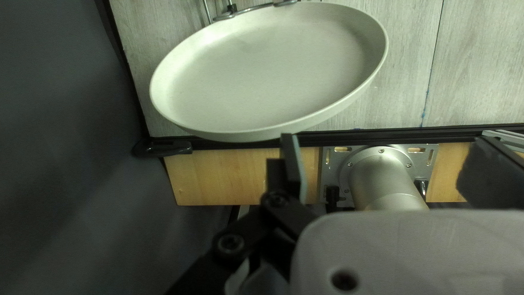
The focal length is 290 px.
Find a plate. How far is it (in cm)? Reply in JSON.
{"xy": [273, 71], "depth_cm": 33.8}
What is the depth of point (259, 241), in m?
0.10
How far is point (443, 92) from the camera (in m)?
0.45
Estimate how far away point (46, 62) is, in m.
0.36
